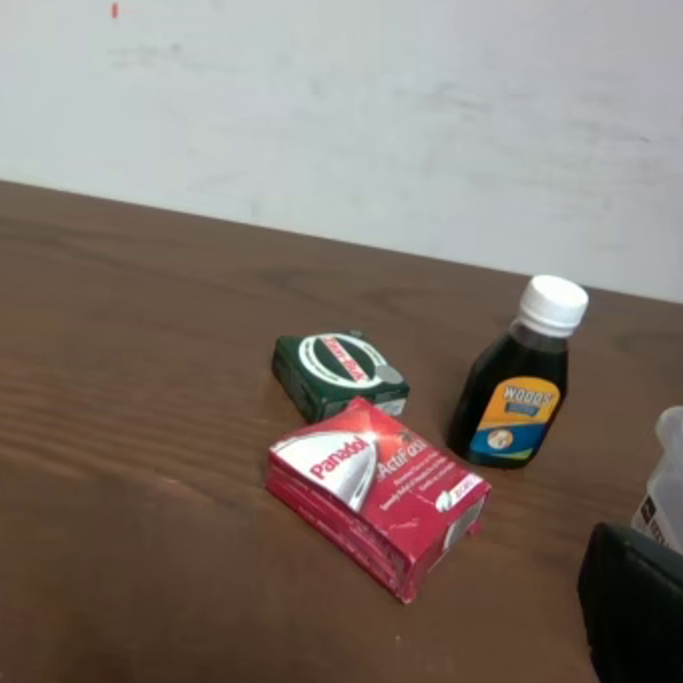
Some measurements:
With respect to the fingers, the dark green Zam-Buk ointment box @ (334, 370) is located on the right.
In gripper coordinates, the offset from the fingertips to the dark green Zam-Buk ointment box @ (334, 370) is 1.8 inches to the right, 4.8 inches down and 10.5 inches forward.
